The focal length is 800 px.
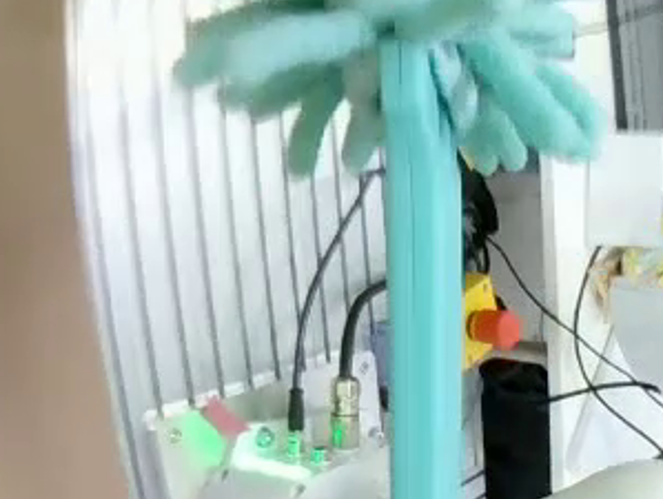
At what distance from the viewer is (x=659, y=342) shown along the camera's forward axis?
66.9 centimetres

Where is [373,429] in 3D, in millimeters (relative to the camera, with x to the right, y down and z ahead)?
(38, 167, 738)

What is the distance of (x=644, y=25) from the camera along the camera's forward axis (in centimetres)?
88.8

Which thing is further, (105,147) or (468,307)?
(468,307)

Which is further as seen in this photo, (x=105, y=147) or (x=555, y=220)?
(x=555, y=220)

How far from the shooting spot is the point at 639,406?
35.18 inches

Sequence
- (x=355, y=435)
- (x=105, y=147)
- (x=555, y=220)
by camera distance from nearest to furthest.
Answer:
(x=105, y=147)
(x=355, y=435)
(x=555, y=220)

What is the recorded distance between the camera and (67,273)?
40.7cm

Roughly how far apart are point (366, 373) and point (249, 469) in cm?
17.2

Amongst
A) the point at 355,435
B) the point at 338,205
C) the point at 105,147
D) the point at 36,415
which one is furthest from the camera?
the point at 338,205

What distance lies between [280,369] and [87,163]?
0.24 meters

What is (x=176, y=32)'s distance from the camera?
0.61 m

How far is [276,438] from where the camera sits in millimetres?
636

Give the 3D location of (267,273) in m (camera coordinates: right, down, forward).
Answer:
(-0.054, 0.020, 0.673)

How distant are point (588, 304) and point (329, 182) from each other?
0.31 m

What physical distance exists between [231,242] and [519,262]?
1.080ft

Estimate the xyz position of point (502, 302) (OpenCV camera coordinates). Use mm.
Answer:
(175, 54, 816)

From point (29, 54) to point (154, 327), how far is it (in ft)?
0.88

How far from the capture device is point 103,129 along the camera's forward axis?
568mm

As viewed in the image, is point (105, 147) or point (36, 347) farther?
point (105, 147)

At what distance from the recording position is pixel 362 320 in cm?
73.6

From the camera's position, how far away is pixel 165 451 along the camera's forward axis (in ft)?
1.97

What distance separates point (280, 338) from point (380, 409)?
142 millimetres
